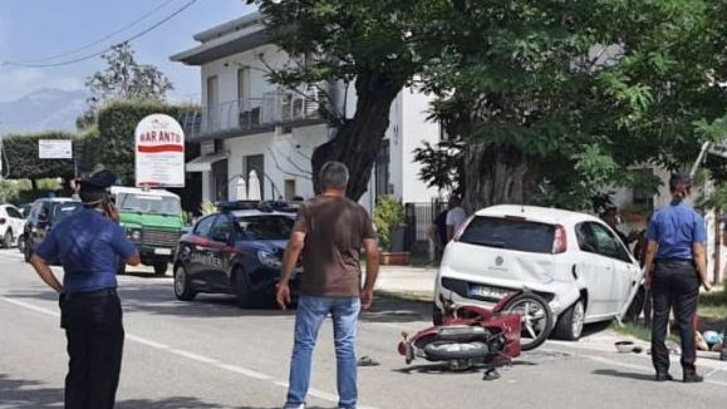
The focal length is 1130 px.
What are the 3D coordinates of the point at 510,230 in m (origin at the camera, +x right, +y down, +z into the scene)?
(1.79, 0.32, 13.85)

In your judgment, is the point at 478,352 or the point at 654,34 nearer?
the point at 478,352

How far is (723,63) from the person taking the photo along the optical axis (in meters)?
16.0

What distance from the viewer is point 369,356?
12.0 metres

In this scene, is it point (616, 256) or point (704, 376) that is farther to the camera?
point (616, 256)

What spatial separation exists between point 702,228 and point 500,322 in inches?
83.1

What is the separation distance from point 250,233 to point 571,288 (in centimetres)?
666

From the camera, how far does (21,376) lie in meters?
10.7

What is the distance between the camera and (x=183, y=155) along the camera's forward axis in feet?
130

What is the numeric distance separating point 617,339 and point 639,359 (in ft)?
6.52

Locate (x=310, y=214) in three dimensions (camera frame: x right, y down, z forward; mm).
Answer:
(-377, 71, 8039)

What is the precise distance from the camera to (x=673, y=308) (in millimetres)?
10547

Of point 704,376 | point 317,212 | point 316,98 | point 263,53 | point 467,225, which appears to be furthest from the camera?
point 263,53

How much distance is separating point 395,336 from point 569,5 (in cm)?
514

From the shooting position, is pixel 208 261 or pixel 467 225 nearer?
pixel 467 225

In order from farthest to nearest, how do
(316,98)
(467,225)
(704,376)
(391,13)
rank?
(316,98) → (391,13) → (467,225) → (704,376)

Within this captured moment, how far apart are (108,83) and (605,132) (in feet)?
207

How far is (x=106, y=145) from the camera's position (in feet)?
172

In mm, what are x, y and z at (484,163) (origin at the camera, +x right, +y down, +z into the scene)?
(1919, -658, 18000)

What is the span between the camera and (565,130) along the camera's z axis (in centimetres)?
1582

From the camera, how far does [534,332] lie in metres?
12.4

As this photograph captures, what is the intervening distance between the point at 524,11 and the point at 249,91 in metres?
29.0

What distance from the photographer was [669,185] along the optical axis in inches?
448
